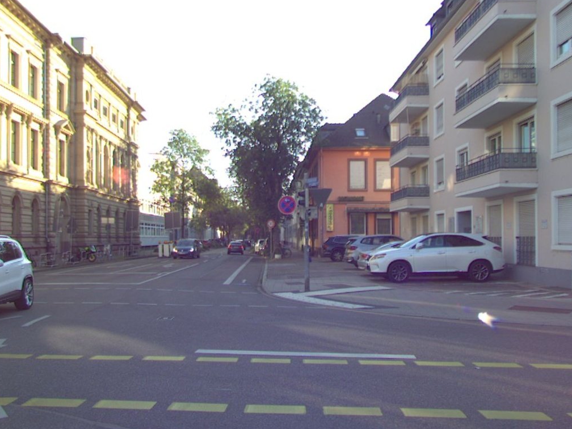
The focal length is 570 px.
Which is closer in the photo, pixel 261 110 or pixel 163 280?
pixel 163 280

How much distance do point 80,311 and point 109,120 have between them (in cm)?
4659

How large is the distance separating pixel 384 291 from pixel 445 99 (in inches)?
570

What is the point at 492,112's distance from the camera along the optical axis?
20329 millimetres

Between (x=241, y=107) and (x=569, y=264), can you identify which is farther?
(x=241, y=107)

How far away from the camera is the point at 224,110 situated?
42144mm

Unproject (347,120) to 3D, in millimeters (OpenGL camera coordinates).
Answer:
(4937, 7419, -46805)

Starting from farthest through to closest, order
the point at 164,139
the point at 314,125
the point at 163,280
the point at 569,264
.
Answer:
the point at 164,139, the point at 314,125, the point at 163,280, the point at 569,264

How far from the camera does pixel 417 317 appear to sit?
39.4 ft

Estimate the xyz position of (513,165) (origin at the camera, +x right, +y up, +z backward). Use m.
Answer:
(7.19, 1.49, -18.53)

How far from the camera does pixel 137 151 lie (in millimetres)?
69179

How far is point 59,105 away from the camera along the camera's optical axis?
146 feet

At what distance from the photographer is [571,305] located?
43.0ft

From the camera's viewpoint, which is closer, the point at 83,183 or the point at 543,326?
the point at 543,326

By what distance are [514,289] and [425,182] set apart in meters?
16.4

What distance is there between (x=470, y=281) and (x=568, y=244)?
369 centimetres

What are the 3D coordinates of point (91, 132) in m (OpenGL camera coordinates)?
(-16.99, 6.97, -48.43)

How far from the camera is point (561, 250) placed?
674 inches

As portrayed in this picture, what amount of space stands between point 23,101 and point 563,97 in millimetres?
33583

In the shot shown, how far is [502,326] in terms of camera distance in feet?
34.7

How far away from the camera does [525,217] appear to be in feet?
64.5

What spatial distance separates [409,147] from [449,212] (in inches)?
190

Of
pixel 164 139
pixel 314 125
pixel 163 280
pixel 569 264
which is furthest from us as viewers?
pixel 164 139
